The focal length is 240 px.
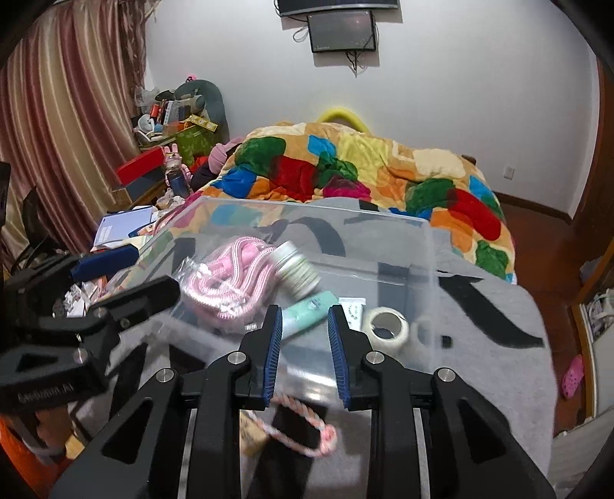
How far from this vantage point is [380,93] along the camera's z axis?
1.210 m

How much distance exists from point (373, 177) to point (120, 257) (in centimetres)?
70.6

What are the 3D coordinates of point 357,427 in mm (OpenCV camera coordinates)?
(41, 124, 135)

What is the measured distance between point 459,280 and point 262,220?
23.5cm

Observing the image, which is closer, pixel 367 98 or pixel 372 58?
pixel 372 58

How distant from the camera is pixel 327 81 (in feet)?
4.108

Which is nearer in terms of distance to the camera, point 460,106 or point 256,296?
point 256,296

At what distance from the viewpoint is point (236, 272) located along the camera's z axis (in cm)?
21.9

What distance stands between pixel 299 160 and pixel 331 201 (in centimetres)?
27.3

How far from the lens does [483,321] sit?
18.1 cm

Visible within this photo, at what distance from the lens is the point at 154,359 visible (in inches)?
7.35

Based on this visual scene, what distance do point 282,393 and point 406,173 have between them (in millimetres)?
686

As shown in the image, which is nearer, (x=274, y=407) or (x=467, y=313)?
(x=274, y=407)

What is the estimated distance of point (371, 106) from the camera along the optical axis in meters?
1.297

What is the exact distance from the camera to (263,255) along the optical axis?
0.239 m

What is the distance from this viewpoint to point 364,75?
114.8cm

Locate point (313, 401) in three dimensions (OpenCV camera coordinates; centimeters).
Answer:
(1.0, 11.0, 15.4)

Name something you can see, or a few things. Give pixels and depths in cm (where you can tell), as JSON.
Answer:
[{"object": "bagged pink rope", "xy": [226, 283]}, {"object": "clear plastic bin", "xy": [429, 245]}, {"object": "tape roll", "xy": [385, 328], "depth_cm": 17.9}, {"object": "mint green tube", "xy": [311, 312], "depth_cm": 20.4}, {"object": "white ointment tube", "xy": [351, 312]}, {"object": "white pill bottle", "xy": [297, 270], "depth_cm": 22.3}]
